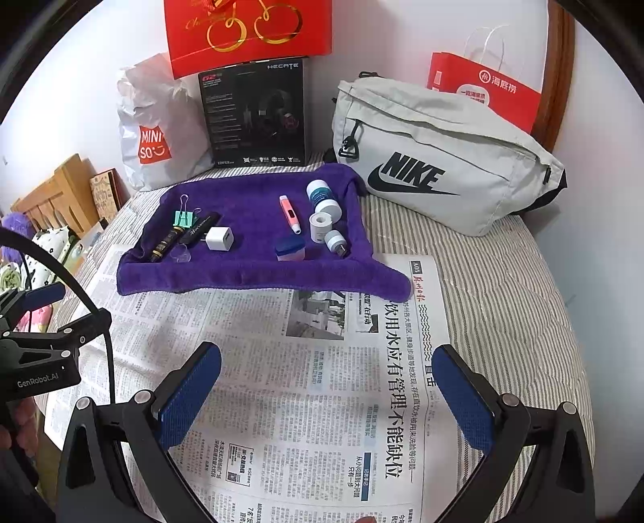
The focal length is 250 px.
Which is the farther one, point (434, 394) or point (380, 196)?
point (380, 196)

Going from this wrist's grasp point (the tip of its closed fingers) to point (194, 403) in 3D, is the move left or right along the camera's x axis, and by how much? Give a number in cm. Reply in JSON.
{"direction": "left", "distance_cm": 5.2}

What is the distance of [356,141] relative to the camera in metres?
0.355

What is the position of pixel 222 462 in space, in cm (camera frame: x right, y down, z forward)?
(-9.4, 17.0, 16.0)

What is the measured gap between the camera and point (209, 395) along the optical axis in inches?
7.91

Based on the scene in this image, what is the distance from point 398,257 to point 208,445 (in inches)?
12.03

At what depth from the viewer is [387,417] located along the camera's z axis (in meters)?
0.193

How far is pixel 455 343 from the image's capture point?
24.2cm

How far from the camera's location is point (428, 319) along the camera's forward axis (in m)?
0.257

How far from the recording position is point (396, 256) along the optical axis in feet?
1.033

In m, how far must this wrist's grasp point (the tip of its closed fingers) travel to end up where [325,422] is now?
0.113

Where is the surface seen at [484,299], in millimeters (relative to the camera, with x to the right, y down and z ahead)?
(206, 34, 278)

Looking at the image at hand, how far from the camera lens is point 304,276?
0.268 meters

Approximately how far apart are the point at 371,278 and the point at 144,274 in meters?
0.290

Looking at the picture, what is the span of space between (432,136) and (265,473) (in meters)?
0.452

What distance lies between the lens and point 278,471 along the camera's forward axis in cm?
16.1

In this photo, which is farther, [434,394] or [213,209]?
[213,209]

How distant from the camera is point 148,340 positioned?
23.3 centimetres

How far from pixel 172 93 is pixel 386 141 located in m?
0.409

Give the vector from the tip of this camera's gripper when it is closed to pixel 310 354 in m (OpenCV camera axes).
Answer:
(-0.018, 0.043, 0.108)

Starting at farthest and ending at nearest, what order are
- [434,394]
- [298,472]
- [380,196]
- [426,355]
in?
[380,196]
[426,355]
[434,394]
[298,472]

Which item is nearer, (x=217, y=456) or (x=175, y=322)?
(x=217, y=456)

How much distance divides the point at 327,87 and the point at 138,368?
58.3 cm

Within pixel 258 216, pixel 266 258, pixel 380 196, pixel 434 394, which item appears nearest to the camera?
pixel 434 394

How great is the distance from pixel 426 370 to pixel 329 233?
198 millimetres

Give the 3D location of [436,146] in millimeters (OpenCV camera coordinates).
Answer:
(159, -185, 301)

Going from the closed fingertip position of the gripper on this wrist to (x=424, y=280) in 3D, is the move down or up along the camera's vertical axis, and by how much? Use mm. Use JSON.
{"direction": "up", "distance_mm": 28}
